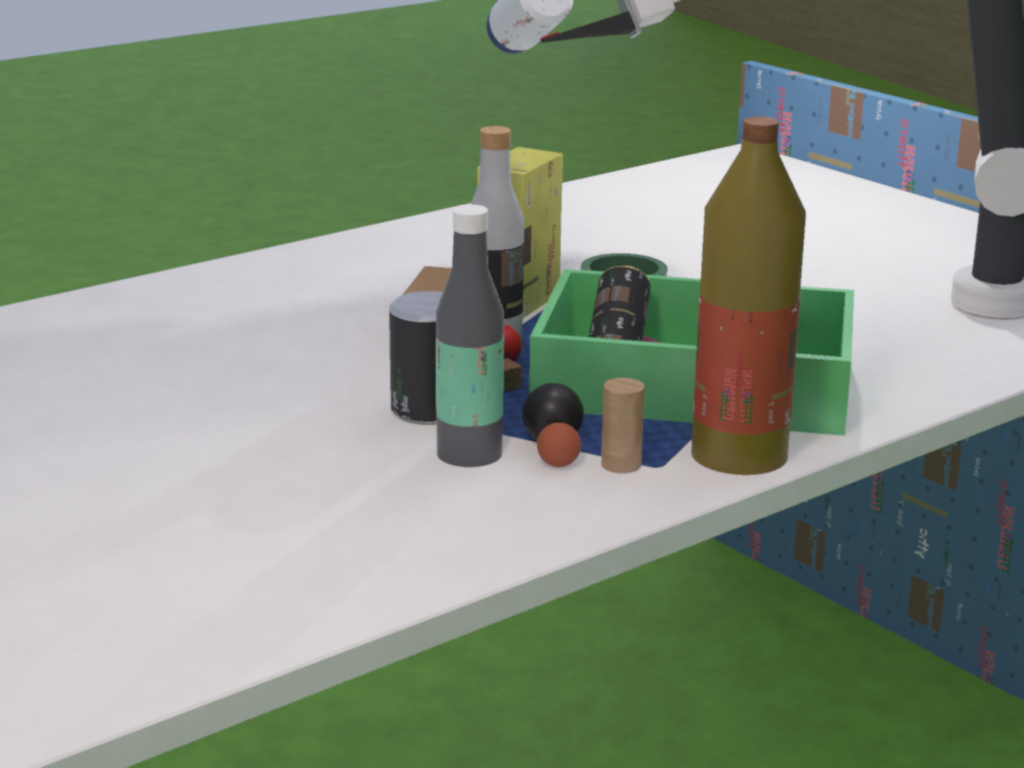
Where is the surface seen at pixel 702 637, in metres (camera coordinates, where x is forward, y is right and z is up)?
(2.624, 0.277, -0.369)

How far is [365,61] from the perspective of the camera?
6.090 meters

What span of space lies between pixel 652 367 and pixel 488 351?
0.637 ft

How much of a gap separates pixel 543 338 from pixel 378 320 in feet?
1.002

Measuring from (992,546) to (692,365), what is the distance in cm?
93.8

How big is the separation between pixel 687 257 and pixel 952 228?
0.369 meters

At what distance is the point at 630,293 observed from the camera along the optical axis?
1.788m

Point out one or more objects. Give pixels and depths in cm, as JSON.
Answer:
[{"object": "jar", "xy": [524, 22], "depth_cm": 198.6}, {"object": "ball", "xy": [559, 445], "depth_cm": 159.3}]

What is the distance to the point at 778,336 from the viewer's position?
1561 mm

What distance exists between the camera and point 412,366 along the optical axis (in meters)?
1.674

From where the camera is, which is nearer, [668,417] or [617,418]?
[617,418]

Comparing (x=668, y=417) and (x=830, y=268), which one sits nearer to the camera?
(x=668, y=417)

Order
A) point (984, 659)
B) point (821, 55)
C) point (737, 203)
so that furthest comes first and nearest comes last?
point (821, 55), point (984, 659), point (737, 203)

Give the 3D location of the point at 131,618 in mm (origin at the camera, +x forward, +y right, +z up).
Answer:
(1362, -287, -177)

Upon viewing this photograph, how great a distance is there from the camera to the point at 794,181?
2469 millimetres

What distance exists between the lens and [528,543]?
1.481 m

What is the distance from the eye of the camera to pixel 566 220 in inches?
90.32

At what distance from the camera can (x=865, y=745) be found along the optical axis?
93.43 inches
